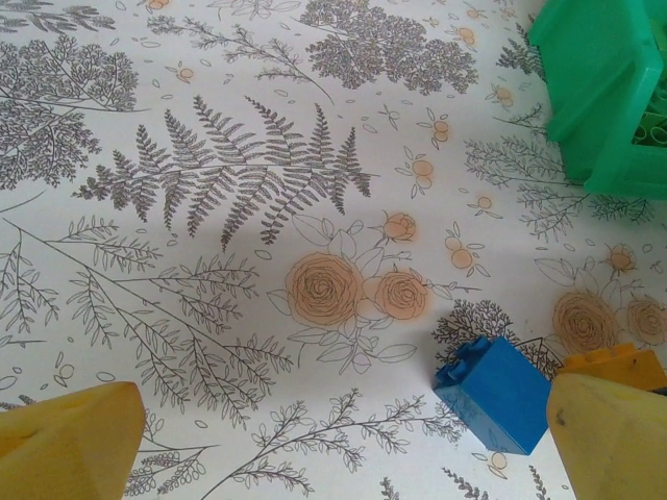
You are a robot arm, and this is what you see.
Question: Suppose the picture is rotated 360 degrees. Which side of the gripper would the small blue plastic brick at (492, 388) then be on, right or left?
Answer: right

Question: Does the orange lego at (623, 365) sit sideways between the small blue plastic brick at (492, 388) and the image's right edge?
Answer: yes

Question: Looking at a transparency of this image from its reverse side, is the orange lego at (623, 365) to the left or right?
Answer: left

